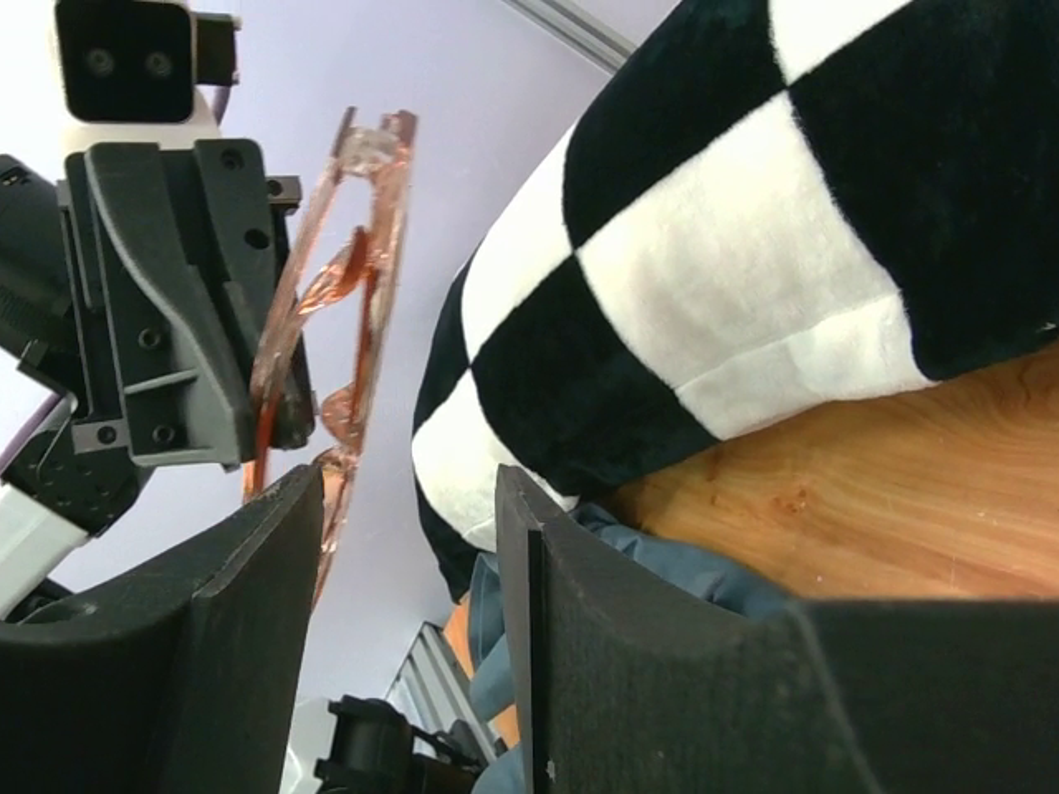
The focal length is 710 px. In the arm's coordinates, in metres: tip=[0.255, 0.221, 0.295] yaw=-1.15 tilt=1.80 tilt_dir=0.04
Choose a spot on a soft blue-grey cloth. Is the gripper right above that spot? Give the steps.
Soft blue-grey cloth: pixel (702, 571)
Going straight down, the gripper lands: right of the image
Error right in the image ≈ -0.078 m
Error up in the image ≈ 0.228 m
Image right, in the arm's axes = (cos(yaw), sin(yaw)) = (cos(-1.15), sin(-1.15)) = (0.408, -0.913)
Image up, in the arm's axes = (-sin(yaw), cos(yaw)) = (0.913, 0.408)
Move = error right · image right + error up · image up = -0.078 · (0.408, -0.913) + 0.228 · (0.913, 0.408) = (0.176, 0.164) m
New position = tip + move = (0.255, 0.221) + (0.176, 0.164) = (0.431, 0.385) m
Length of the move = √(0.176² + 0.164²) = 0.241 m
Lined up (within 0.02 m)? 0.241 ≥ 0.02, so no
